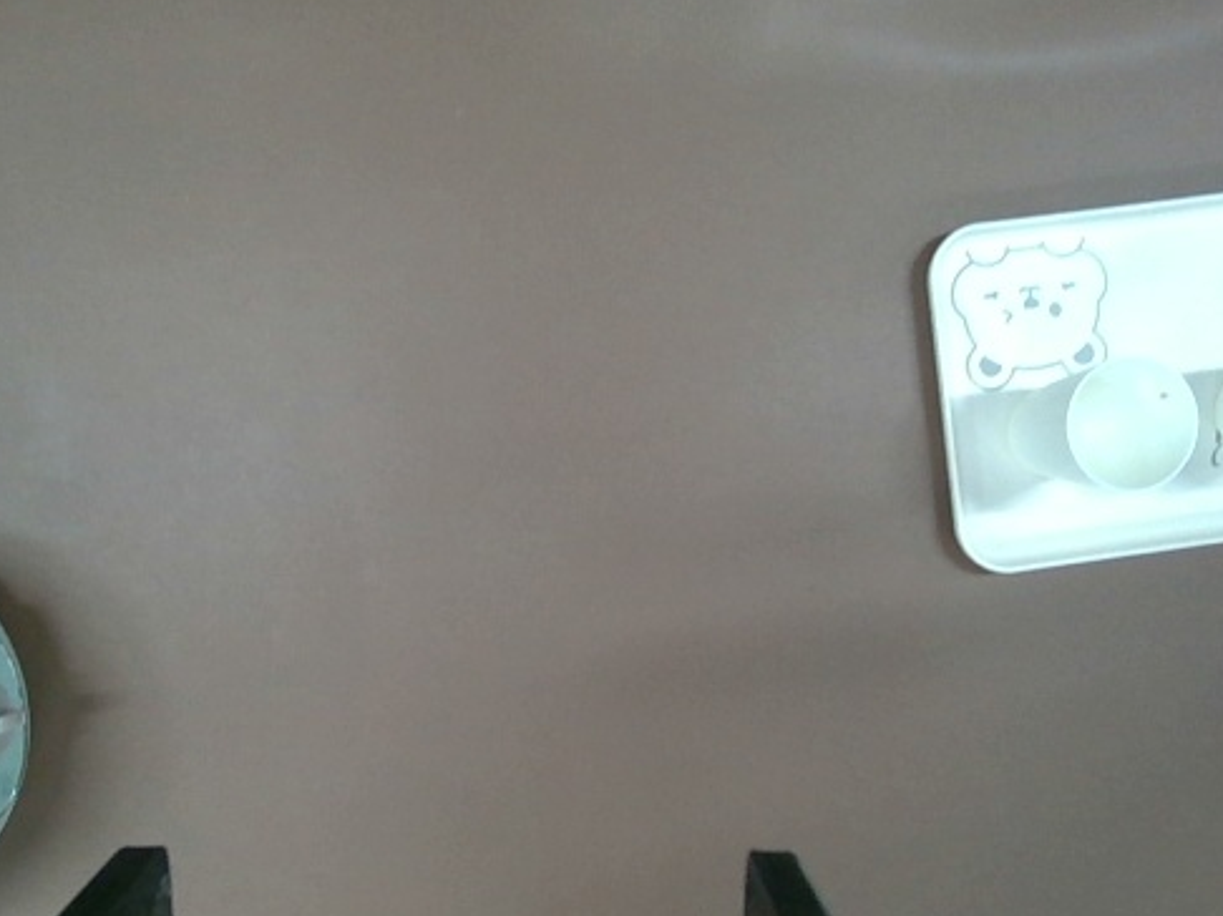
Operator: Which vertical edge of the picture, right or left, is furthest from the cup?
a: right
b: left
Robot: b
Operator: Pushed sideways the long way to the frame's border, which border does the cup hit, right or left?
a: right
b: left
Robot: b
